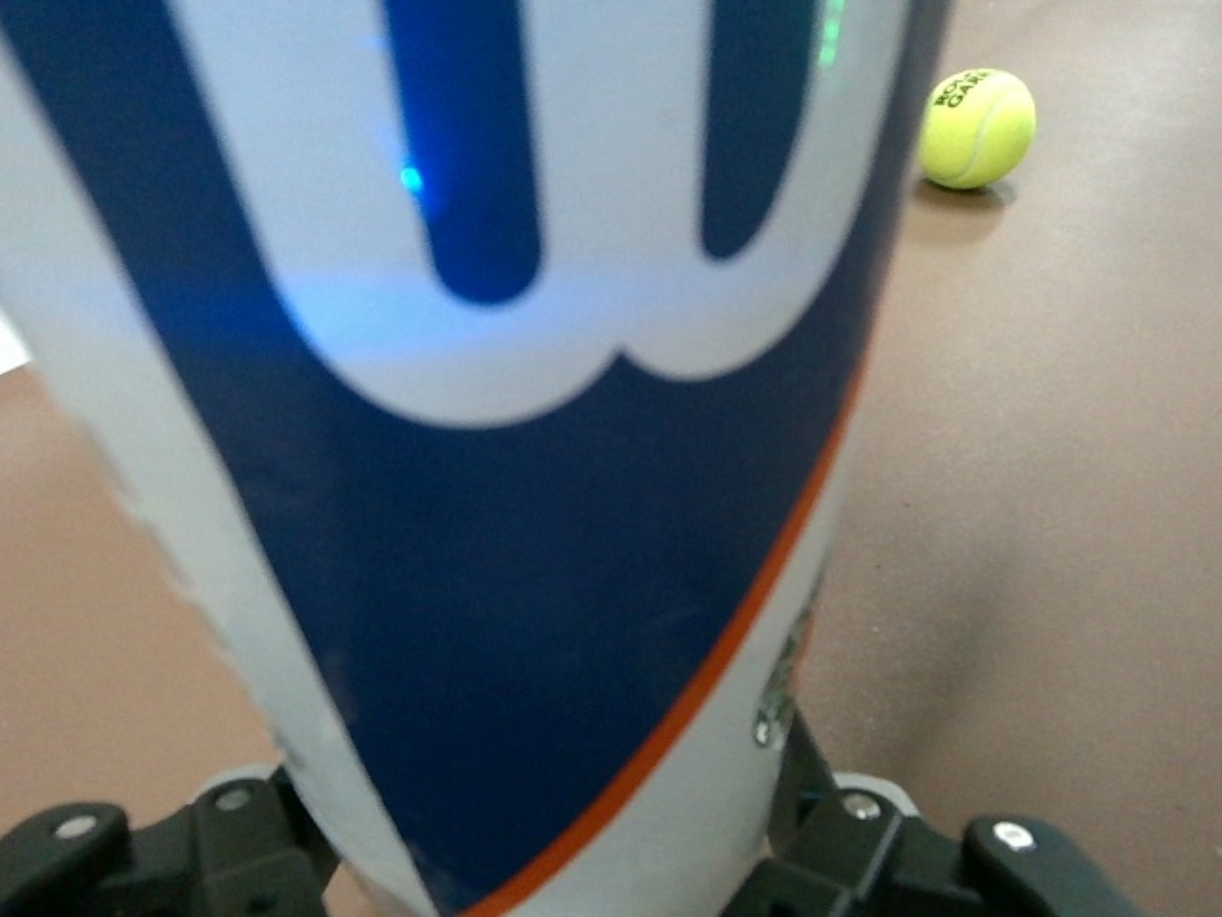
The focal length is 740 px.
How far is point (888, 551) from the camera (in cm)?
24.3
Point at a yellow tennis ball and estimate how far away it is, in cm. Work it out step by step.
Location: (978, 132)
Edges: (977, 69), (977, 186)
Size in pixels = 186 - 69 = 117 px
Real size ≈ 6.6 cm
Distance = focal length · real size / size in pixels = 740 · 6.6 / 117 = 41.7 cm
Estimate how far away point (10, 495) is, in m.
0.283
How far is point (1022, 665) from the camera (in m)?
0.209
